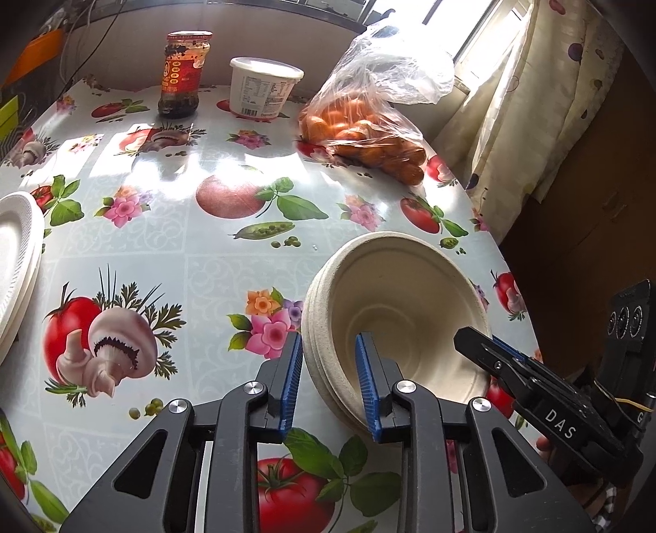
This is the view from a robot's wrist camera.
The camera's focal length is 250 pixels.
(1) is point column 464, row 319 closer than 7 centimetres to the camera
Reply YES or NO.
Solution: NO
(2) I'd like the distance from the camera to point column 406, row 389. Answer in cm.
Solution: 7.7
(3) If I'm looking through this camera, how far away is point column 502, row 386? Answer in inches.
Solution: 4.4
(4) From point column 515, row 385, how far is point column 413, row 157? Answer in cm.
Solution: 34.3
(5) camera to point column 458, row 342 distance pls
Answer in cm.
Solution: 14.6
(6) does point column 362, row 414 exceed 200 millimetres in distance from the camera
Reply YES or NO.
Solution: NO
